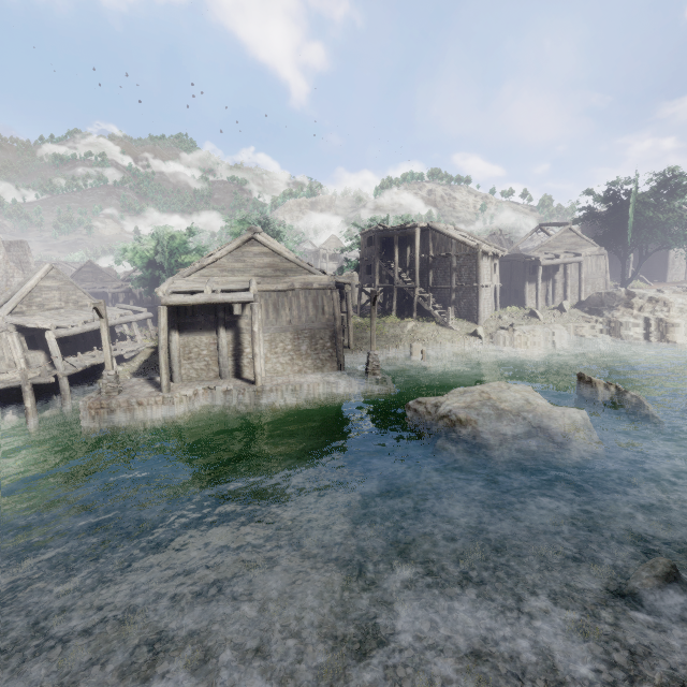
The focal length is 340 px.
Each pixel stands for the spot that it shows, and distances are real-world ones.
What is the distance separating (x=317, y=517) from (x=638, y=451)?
38.0 ft

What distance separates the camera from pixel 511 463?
11.5 meters

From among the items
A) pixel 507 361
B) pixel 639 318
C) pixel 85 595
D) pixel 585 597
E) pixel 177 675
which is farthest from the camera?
pixel 639 318

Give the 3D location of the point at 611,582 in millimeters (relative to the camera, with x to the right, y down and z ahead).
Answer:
(5095, 4544, 6535)

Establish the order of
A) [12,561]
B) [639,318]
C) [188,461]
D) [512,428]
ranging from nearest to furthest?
1. [12,561]
2. [512,428]
3. [188,461]
4. [639,318]

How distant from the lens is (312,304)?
21000 millimetres

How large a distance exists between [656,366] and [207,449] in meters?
26.3

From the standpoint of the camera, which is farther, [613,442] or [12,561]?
[613,442]

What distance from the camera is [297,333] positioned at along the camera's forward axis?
831 inches

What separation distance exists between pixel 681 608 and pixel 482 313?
26403mm

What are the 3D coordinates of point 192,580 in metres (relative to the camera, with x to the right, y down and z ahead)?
(-3.27, 5.13, 7.45)

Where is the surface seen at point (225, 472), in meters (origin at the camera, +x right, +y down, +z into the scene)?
(-4.21, 4.63, 12.30)

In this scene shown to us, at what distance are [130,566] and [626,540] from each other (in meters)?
11.4

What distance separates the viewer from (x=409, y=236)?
34.4 metres

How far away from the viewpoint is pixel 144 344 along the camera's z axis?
28.3m

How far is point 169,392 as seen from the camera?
17.8 meters

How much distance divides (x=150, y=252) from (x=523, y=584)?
42.7 m

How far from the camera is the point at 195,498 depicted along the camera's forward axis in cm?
1078

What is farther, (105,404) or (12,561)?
(105,404)

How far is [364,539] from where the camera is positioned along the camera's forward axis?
329 inches

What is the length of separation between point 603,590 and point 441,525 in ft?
10.9

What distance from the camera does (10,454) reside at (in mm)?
15008

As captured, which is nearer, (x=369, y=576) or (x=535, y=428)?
(x=369, y=576)
